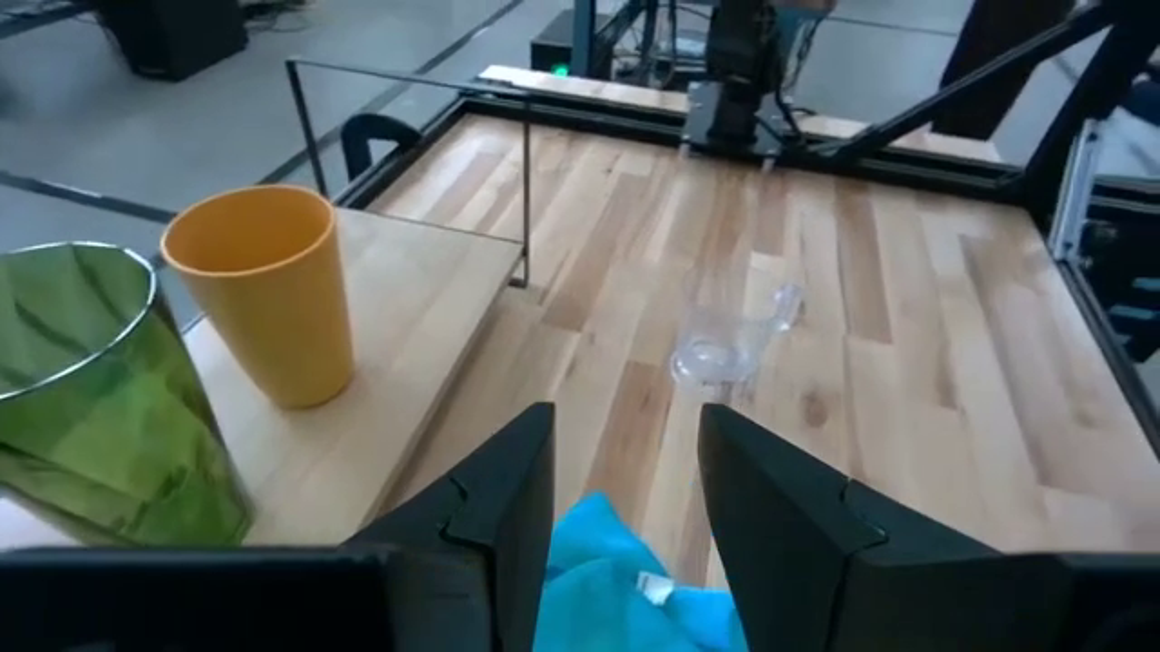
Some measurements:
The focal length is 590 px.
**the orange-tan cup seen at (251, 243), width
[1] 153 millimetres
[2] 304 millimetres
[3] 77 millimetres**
[3] 77 millimetres

